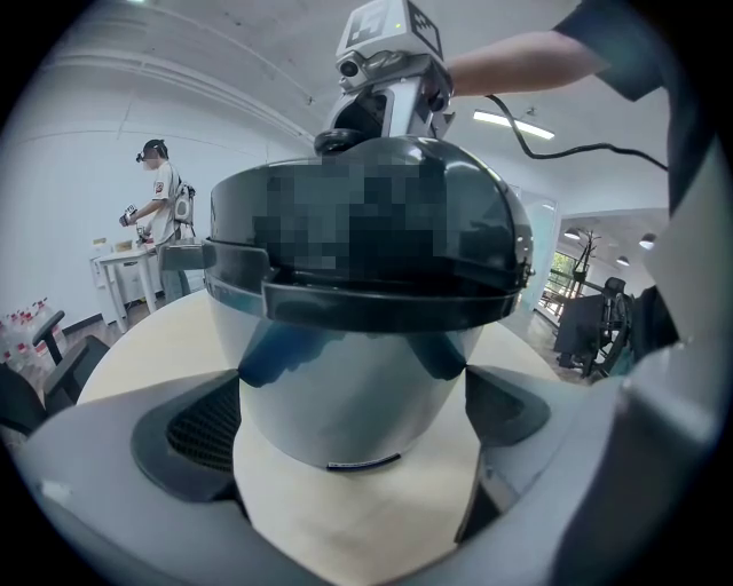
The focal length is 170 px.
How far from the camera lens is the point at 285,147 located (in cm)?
287.0

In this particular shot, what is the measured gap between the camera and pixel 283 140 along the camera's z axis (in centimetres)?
274.9

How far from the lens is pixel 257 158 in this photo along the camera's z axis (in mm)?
2409

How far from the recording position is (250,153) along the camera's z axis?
7.385 feet

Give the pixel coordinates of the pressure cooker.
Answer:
[345,389]

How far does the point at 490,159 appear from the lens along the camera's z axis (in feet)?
8.32

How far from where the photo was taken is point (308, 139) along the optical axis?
2.79 meters
